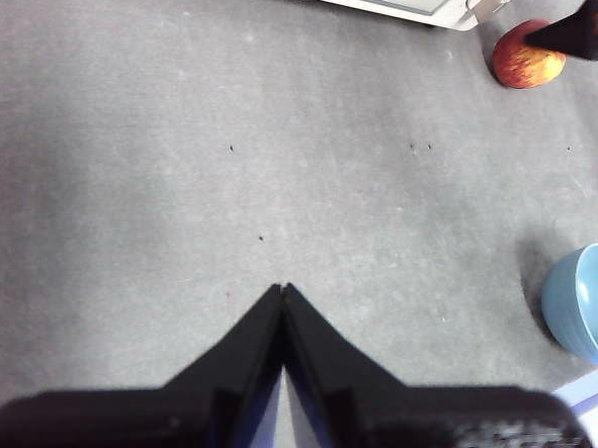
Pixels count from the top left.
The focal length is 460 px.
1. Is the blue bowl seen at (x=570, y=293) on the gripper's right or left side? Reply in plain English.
Right, judging by the image.
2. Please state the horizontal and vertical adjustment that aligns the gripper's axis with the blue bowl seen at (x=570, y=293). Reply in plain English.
It's 10.3 inches right and 5.9 inches down.
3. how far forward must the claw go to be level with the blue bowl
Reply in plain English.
10.2 inches forward.
